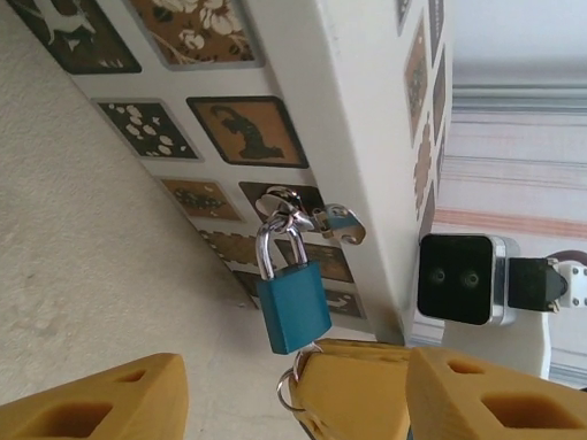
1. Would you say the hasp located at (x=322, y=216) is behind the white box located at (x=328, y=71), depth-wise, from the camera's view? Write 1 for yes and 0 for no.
1
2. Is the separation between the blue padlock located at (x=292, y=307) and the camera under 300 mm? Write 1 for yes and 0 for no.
1
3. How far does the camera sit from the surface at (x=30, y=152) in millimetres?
Approx. 119 mm.
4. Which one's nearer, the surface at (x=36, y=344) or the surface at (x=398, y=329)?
The surface at (x=36, y=344).
